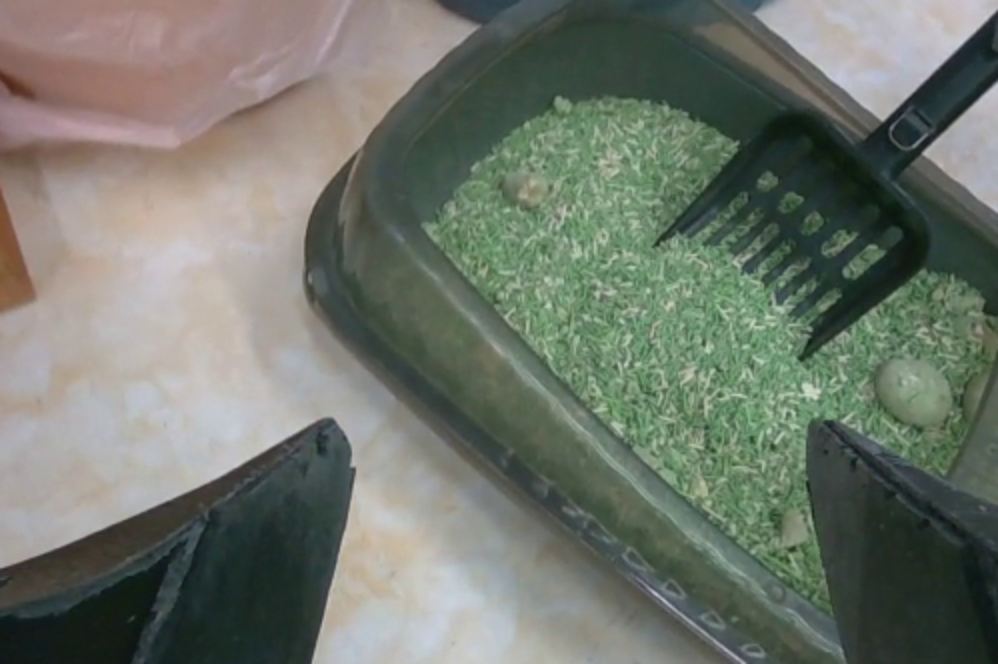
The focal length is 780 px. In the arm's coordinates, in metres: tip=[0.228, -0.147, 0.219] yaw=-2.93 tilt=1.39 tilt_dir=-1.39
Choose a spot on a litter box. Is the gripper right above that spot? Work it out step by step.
Litter box: at (637, 29)
Spot straight below the gripper: (493, 627)
Offset right in the image: about 0.050 m
Offset up in the image: about 0.277 m
Image right, in the arm's axes = (cos(yaw), sin(yaw)) = (cos(-2.93), sin(-2.93)) = (-0.978, -0.210)
Image up, in the arm's axes = (-sin(yaw), cos(yaw)) = (0.210, -0.978)
Move = offset right * image right + offset up * image up = 0.050 * (-0.978, -0.210) + 0.277 * (0.210, -0.978) = (0.009, -0.281) m
New position = tip + move = (0.228, -0.147) + (0.009, -0.281) = (0.237, -0.428) m
Length of the move = sqrt(0.009^2 + (-0.281)^2) = 0.281 m
Lined up (within 0.02 m)? 0.281 >= 0.02, so no
